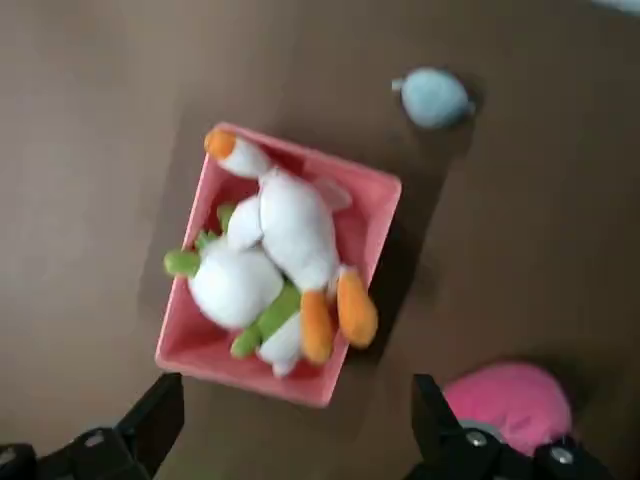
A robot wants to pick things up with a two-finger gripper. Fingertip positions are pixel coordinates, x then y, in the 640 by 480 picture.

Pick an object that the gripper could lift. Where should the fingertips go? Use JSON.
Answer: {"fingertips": [[425, 66], [436, 133]]}

